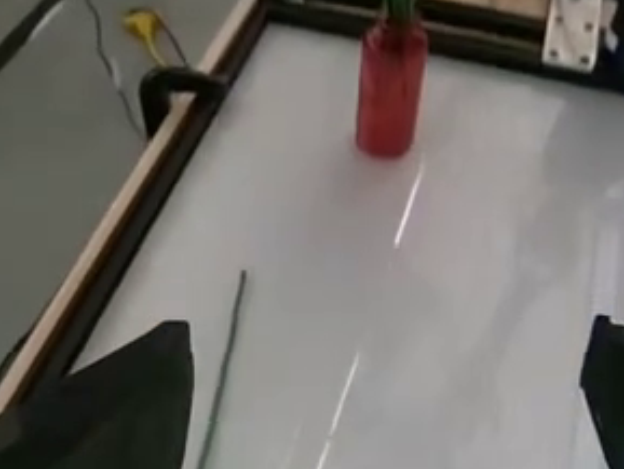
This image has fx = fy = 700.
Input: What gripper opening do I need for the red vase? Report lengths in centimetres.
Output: 4.9 centimetres
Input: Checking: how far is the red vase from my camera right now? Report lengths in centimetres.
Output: 53.2 centimetres
